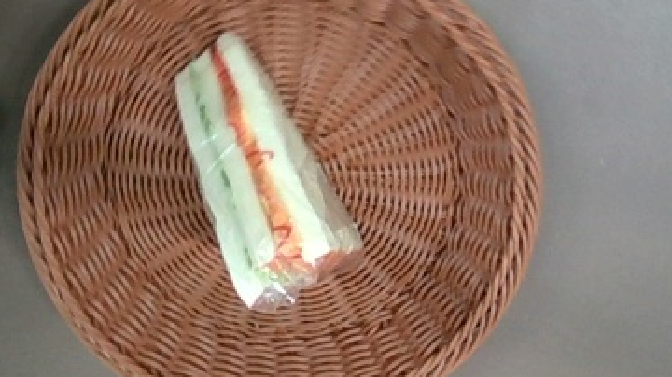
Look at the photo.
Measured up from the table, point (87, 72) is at 39 millimeters.
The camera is 443 millimeters above the table.
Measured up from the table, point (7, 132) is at 0 millimeters.
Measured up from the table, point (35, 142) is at 55 millimeters.
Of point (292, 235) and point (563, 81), point (563, 81) is lower.
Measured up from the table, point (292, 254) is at 125 millimeters.
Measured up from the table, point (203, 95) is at 44 millimeters.
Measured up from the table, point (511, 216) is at 49 millimeters.
